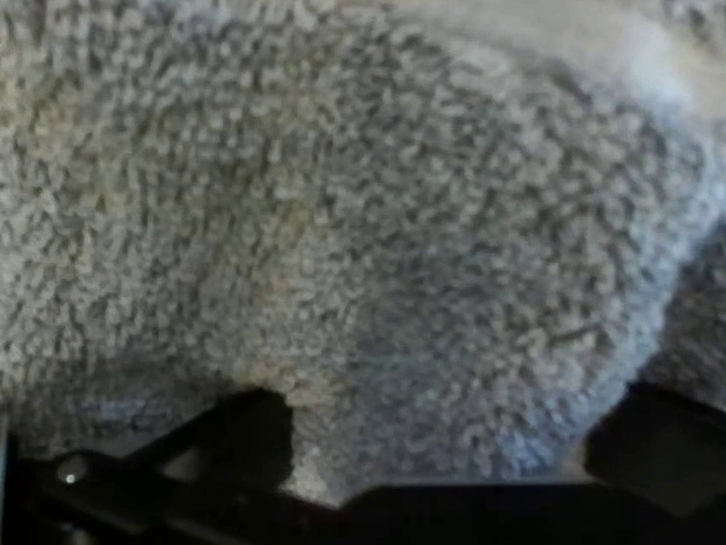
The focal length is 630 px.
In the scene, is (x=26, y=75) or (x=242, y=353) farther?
(x=242, y=353)

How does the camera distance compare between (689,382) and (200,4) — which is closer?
(200,4)

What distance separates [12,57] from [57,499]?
6.3 cm

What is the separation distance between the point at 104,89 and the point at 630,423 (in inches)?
4.24

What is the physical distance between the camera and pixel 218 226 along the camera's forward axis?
4.01 inches

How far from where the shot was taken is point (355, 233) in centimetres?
10.3

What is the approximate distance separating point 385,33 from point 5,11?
5.4cm

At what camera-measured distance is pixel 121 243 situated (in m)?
0.099

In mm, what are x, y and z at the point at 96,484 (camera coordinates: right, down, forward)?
(-38, 30, 87)

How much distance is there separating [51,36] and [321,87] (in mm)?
39

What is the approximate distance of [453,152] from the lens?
3.76 inches

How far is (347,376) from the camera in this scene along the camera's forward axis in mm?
113

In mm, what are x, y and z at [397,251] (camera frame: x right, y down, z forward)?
(5, -3, 104)

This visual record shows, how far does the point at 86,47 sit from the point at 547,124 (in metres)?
0.067

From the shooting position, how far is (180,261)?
0.338 ft

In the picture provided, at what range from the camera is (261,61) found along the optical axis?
90 mm

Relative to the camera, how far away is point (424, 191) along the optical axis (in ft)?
0.324

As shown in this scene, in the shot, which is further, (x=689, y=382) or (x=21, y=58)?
(x=689, y=382)

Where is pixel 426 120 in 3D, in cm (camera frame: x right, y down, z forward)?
(0.9, -2.2, 9.4)

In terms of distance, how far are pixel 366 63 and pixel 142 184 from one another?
0.128 ft

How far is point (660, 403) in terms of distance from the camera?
0.118m
